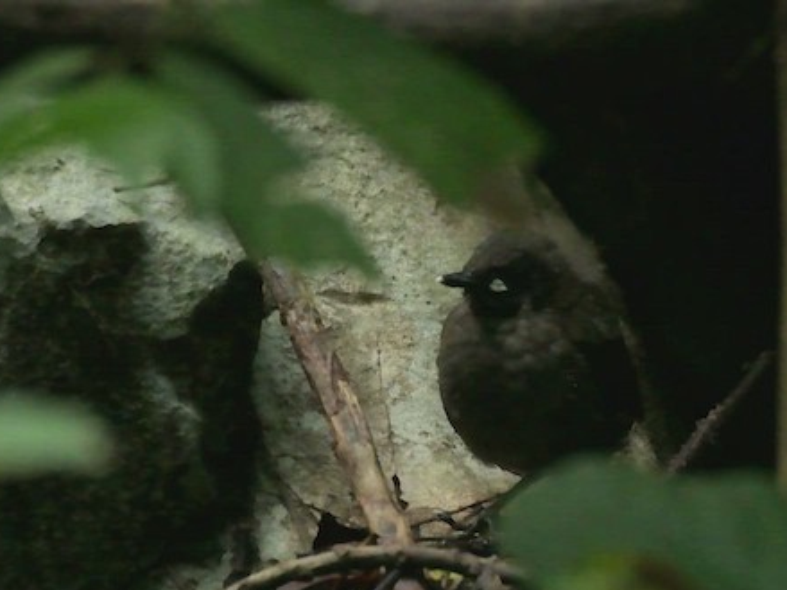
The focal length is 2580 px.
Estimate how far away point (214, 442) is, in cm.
70.4
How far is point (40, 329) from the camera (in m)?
0.672
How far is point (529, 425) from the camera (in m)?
0.719
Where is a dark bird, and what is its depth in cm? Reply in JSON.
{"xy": [536, 354], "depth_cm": 73.1}
